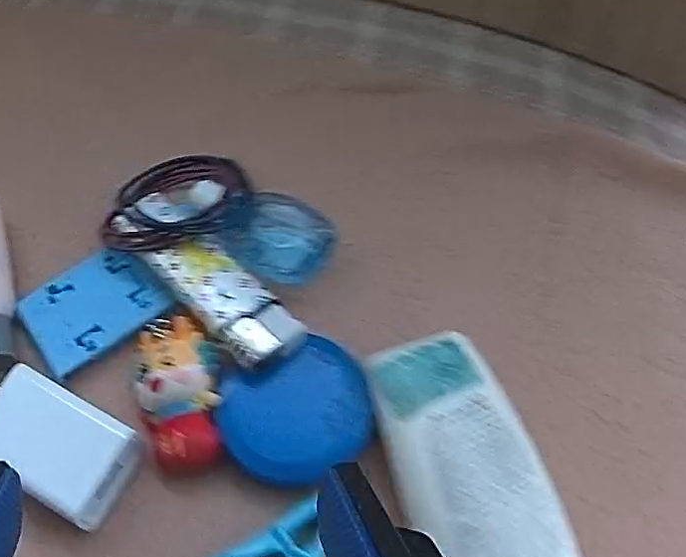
Between point <449, 61> and point <499, 354>, the more distant from the lens is point <449, 61>.
A straight line from point <499, 354> to point <216, 95> would be 17 cm long.
Comparing point <284, 70> and point <155, 429>, the more distant object is point <284, 70>.
The difference in camera distance, point <216, 95> minus point <76, 295>, is 6 cm.
The image puts point <326, 139> at a depth of 27 cm.
The segment joining point <76, 295> and point <326, 139> has a length of 13 cm.
distance from point <155, 429> to point <449, 61> is roughly 23 cm
